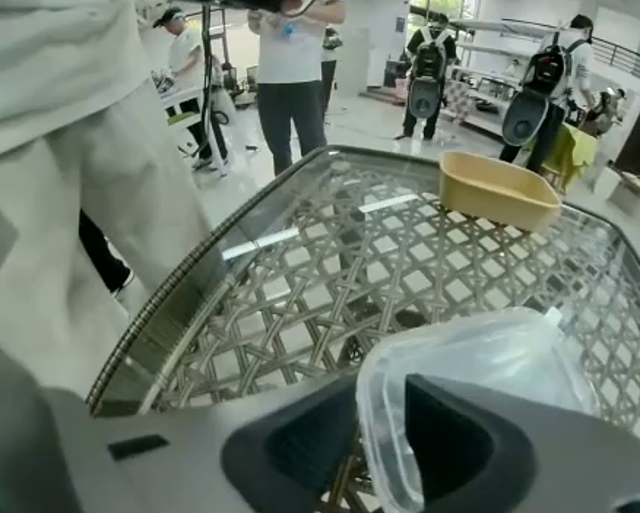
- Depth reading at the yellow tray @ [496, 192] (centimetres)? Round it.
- Roughly 19 cm.
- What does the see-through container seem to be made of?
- It seems to be made of plastic.
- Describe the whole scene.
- A dark gripper is at the bottom of the view, with a translucent container at its jaws, above a glass-topped table with a woven lattice pattern. A yellowish open container sits near the table's far edge. Behind it, several people stand in a bright room with a pale, shiny floor and shelves, and two of them wear dark backpacks.
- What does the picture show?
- A gripper holds a clear container at a glass-topped table with a woven pattern, while several people stand in the bright room beyond.
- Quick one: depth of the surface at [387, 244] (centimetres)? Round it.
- Roughly 24 cm.
